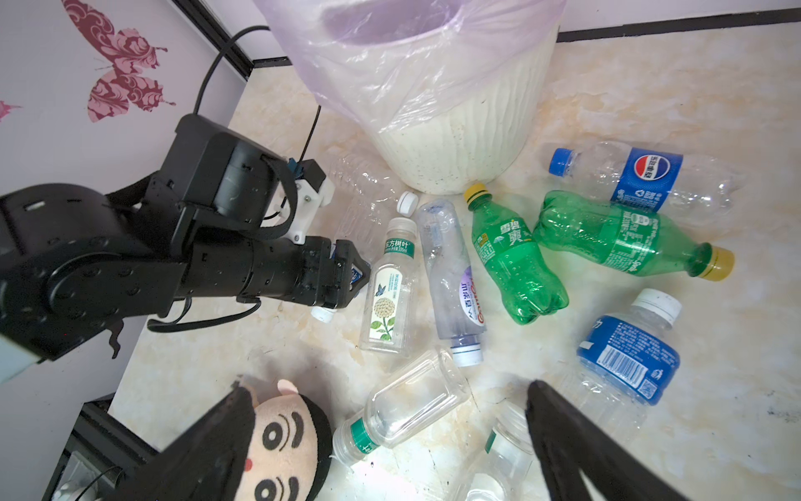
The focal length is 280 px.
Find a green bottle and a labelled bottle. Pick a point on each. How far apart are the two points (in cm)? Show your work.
Green bottle: pixel (532, 289), depth ≈ 28.2 cm
Labelled bottle: pixel (424, 390), depth ≈ 28.4 cm
Gap across the image ≈ 14.5 cm
Depth gap = 28.4 − 28.2 = 0.2 cm
Total distance = √(gap across the image² + depth gap²) = √(14.5² + 0.2²) = 14.5 cm
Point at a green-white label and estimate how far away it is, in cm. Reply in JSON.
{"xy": [507, 234], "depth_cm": 30.4}
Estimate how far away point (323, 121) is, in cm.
53.1
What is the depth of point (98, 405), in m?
0.516
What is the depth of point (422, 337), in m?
0.359
